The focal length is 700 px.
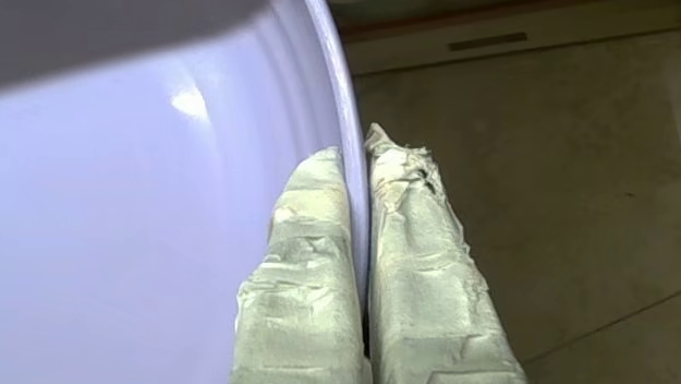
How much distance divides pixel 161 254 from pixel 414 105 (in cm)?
61.8

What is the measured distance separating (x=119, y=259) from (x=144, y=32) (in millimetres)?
52

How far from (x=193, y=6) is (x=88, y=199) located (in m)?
0.053

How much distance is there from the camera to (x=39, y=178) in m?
0.171

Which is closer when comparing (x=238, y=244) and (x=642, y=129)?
(x=238, y=244)

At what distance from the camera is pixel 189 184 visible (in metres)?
0.156

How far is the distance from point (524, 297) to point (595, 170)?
142 millimetres

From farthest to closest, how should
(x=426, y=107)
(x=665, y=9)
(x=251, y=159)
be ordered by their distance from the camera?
(x=426, y=107)
(x=665, y=9)
(x=251, y=159)

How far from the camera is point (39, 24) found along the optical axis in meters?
0.169

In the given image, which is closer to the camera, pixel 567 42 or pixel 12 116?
pixel 12 116

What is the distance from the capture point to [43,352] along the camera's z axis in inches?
6.63

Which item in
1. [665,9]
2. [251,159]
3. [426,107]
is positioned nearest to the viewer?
[251,159]

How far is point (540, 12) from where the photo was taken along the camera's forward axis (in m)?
0.612

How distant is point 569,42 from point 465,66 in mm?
103

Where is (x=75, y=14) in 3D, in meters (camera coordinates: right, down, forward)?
(-0.063, -0.042, 0.165)

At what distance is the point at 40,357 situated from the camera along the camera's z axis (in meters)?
0.168

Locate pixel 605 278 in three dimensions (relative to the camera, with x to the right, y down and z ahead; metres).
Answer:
(0.254, 0.084, 0.701)

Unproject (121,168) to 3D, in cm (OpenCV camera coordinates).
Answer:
(-5.2, -0.5, 16.3)

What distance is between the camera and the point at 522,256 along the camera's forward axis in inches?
28.51

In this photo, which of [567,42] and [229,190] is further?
[567,42]

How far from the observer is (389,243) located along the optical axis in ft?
0.341

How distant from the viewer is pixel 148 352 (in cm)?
15.8

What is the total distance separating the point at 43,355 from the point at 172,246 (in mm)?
46
